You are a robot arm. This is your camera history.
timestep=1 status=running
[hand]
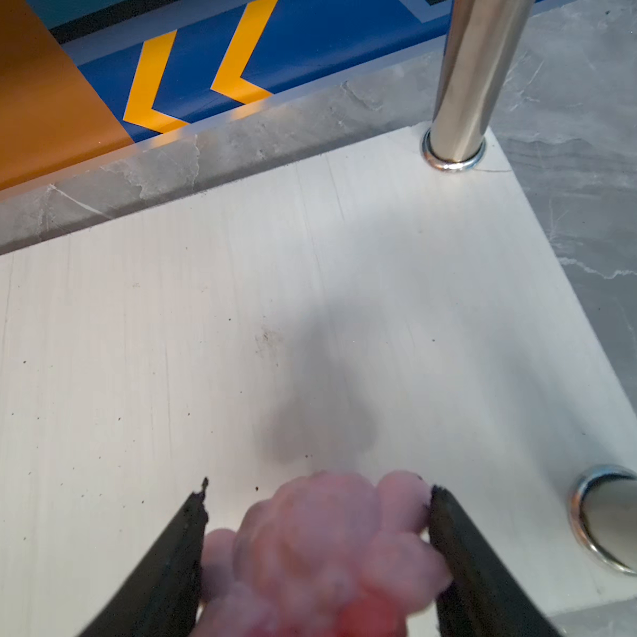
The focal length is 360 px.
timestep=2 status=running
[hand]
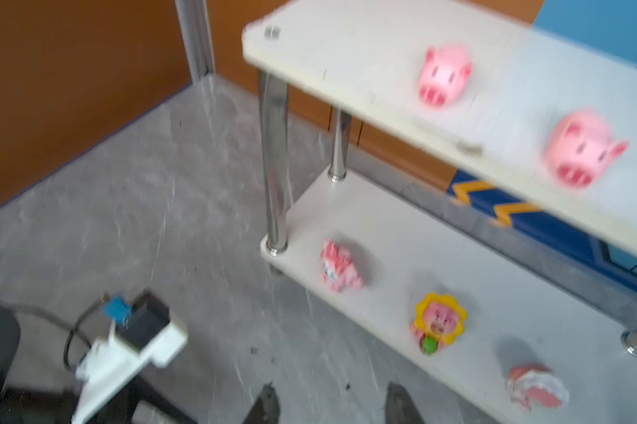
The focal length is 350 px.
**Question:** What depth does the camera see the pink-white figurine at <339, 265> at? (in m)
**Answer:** 0.414

